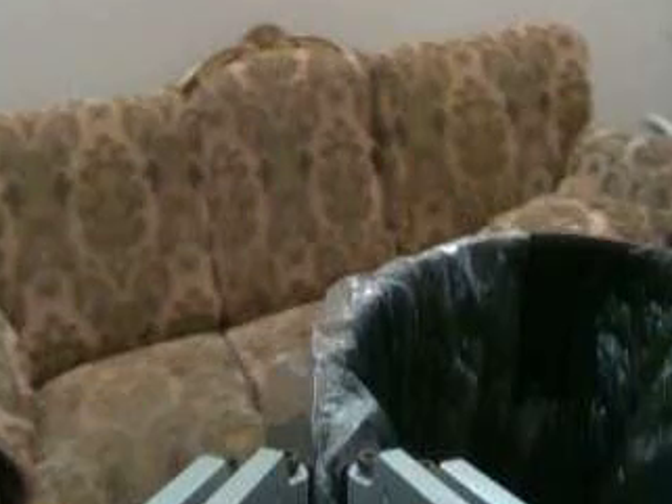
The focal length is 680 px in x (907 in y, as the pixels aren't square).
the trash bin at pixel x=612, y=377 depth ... 0.359m
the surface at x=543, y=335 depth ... 0.372m
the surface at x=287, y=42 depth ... 2.083m
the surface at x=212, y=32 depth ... 2.132m
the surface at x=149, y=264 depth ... 1.807m
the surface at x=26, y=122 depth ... 1.732m
